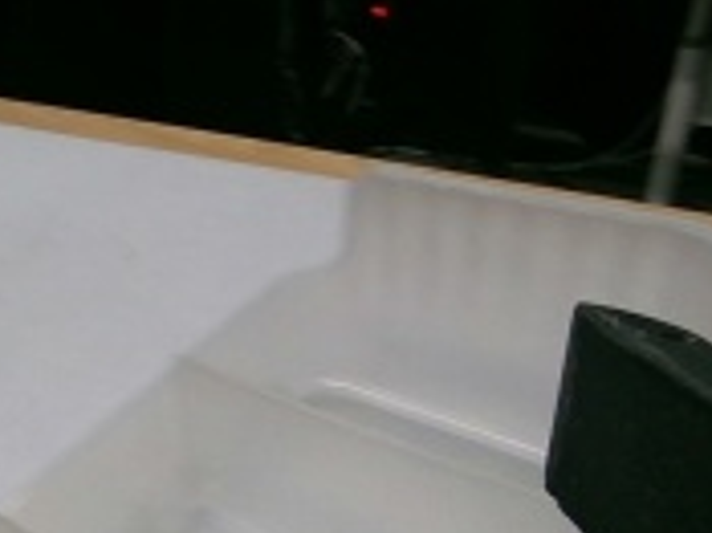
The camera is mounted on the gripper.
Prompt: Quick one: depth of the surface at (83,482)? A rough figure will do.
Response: About 234mm.

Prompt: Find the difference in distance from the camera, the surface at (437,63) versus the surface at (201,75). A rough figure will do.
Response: About 340mm.

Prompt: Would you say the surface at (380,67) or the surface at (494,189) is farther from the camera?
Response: The surface at (380,67).

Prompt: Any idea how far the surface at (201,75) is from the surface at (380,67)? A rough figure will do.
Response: About 566mm.

